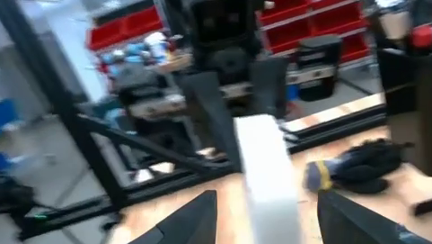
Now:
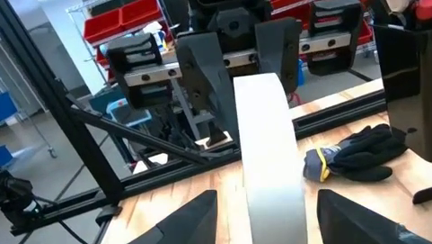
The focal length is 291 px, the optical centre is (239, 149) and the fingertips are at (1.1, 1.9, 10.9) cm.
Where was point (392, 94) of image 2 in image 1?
[391, 111]
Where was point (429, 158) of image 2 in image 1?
[427, 172]
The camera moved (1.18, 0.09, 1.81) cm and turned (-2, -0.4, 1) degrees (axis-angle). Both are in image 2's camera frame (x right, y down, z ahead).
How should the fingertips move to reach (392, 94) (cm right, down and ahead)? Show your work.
Same point in image 1: (391, 111)
Lens distortion: small
Corrected for the turn = (391, 111) rotated by (2, 0.4, -1) degrees = (394, 98)
Shift in y = 98 - 94 = 4 px, too small to triangulate
Depth ≈ 30.1 cm
Right of the camera = (x - centre x) · depth / focal length = (392 - 239) · 30.1 / 291 = 15.8 cm
Down from the camera = (y - centre y) · depth / focal length = (94 - 149) · 30.1 / 291 = -5.7 cm
From the fingertips = (right, down, depth) - fingertips = (15.8, -5.7, 30.1) - (1.1, 1.9, 10.9) = (14.7, -7.6, 19.2) cm
Would closing now pinch that exact spot? no
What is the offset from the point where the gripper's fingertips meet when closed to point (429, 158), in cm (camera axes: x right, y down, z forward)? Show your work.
Same point in image 1: (427, 172)
Lens distortion: small
Corrected for the turn = (427, 172) rotated by (2, 0.4, -1) degrees = (430, 159)
Shift in x = 430 - 429 = 1 px, too small to triangulate
Depth ≈ 28.2 cm
Right of the camera ≈ 18.6 cm
Down from the camera ≈ 0.9 cm
From the fingertips = (right, down, depth) - fingertips = (18.6, 0.9, 28.2) - (1.1, 1.9, 10.9) = (17.5, -1.0, 17.3) cm
Would closing now pinch that exact spot? no
